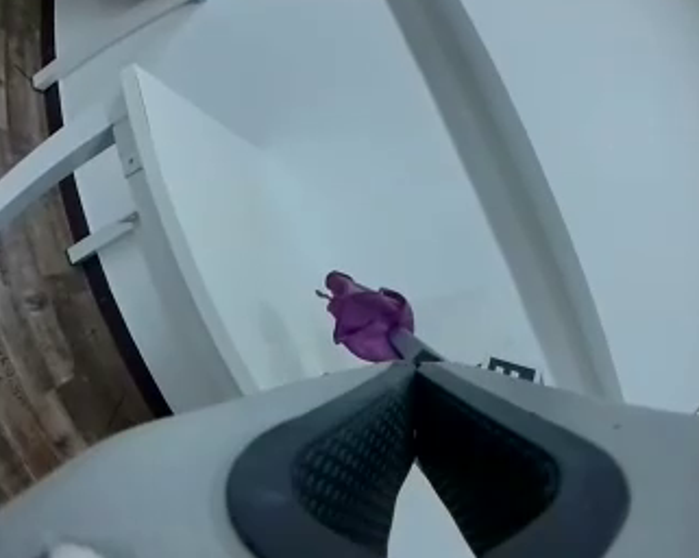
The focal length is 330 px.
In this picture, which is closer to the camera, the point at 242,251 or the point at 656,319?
the point at 242,251

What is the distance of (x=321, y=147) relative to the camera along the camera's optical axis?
91.6 cm

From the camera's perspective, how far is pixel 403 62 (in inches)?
33.76

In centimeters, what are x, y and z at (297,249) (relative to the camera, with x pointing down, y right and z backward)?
(-7.9, -14.7, -93.3)

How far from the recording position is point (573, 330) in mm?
973

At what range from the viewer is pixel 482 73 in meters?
0.784

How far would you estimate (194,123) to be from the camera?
517 millimetres

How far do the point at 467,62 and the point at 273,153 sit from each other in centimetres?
66.7

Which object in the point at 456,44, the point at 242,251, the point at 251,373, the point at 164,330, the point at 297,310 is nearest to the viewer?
the point at 251,373

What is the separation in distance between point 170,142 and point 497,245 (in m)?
0.882

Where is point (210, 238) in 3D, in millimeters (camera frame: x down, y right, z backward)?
(-50, -195, -455)

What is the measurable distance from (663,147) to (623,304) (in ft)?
1.837

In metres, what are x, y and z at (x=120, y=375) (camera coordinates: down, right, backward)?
(0.341, -0.747, -1.026)

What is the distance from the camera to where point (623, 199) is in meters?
0.773

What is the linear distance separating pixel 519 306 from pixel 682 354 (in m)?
0.694

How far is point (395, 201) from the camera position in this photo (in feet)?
3.067

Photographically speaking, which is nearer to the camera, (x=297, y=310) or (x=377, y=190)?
(x=297, y=310)

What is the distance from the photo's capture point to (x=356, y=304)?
0.432 m

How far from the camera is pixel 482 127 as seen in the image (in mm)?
882

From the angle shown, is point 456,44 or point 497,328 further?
point 456,44

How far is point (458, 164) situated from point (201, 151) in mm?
712

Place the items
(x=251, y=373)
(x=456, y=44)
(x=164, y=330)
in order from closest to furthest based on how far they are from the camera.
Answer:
(x=251, y=373) < (x=456, y=44) < (x=164, y=330)

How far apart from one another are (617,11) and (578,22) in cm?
21.9
